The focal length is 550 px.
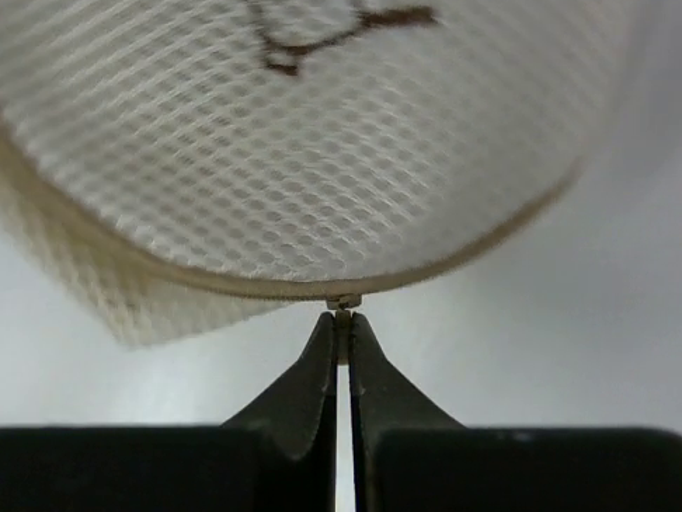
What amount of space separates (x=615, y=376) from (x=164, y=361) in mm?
175

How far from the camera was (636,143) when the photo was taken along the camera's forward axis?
16.3 centimetres

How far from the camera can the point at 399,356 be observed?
207 millimetres

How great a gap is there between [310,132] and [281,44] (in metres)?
0.019

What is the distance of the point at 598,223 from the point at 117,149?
0.468 ft

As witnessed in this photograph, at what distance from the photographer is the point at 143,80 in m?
0.118

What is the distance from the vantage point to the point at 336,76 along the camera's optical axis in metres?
0.118

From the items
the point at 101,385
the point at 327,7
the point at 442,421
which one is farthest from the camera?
the point at 101,385

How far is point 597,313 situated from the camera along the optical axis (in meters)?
0.185

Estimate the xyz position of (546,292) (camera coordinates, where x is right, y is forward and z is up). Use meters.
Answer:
(0.070, 0.186, -0.012)

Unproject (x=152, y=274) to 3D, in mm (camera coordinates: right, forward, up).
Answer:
(-45, 130, -4)

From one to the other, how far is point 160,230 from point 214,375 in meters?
0.117

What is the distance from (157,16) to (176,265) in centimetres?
5.4

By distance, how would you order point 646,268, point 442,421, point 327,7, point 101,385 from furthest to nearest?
point 101,385 > point 646,268 > point 327,7 > point 442,421

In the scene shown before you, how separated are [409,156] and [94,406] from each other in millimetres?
198

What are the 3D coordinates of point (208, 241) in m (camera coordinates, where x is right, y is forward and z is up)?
(-0.030, 0.127, 0.003)

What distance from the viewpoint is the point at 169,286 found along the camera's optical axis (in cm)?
13.3

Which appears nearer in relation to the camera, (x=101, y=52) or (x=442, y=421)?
(x=442, y=421)

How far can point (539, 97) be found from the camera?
0.126m

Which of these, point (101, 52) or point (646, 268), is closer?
point (101, 52)

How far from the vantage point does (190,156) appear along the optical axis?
0.402ft

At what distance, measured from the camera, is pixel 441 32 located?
0.116 metres
